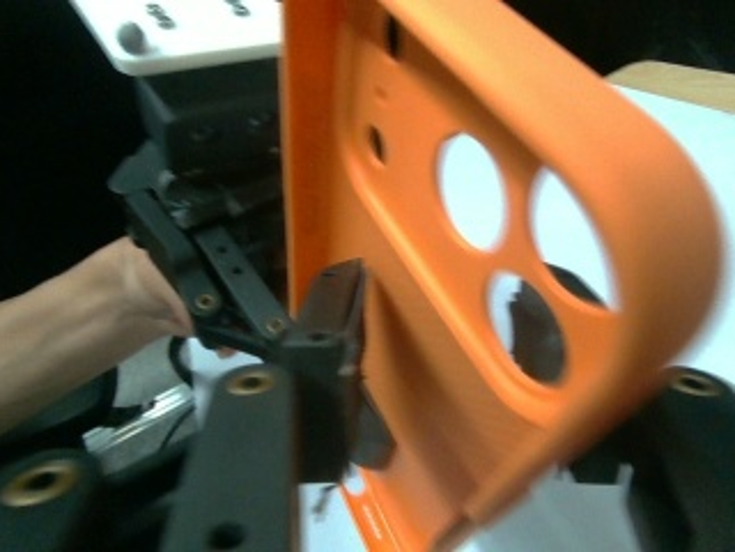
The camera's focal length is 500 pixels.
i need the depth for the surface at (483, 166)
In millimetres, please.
486 millimetres

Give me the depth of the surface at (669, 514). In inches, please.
2.4 inches

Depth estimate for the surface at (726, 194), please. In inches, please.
13.4 inches

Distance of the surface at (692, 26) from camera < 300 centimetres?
Yes

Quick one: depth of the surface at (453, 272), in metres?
0.083 metres

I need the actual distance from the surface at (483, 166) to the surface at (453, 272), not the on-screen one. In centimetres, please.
43.0 centimetres

